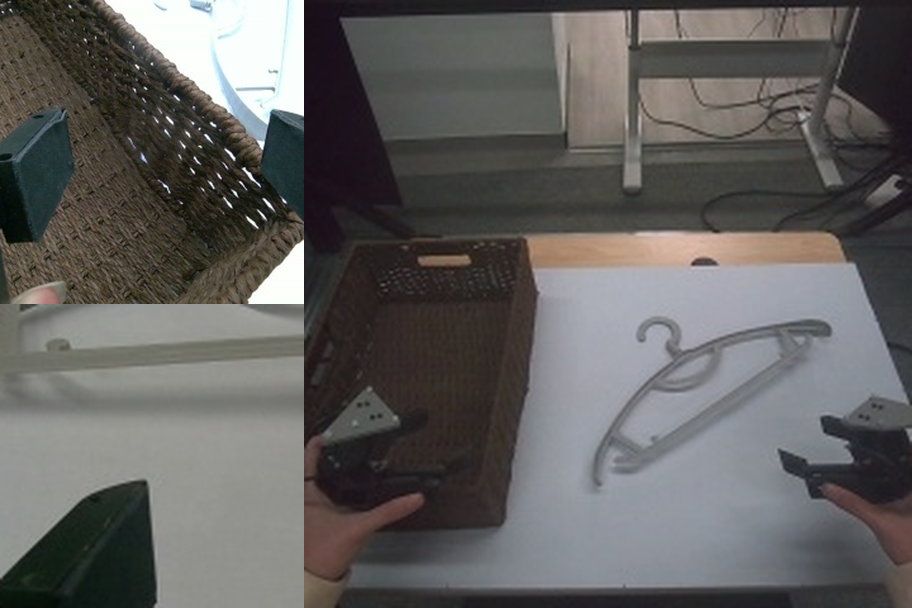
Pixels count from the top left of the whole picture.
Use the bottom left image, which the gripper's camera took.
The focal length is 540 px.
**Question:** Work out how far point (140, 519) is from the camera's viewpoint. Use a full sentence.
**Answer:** In camera coordinates, point (140, 519) has a depth of 3.7 inches.

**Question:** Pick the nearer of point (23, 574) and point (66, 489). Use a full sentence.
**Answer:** Of point (23, 574) and point (66, 489), the lower depth value goes to point (23, 574).

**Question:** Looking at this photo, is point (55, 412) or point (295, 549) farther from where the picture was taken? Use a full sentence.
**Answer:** Between point (55, 412) and point (295, 549), the greater distance from the camera belongs to point (55, 412).

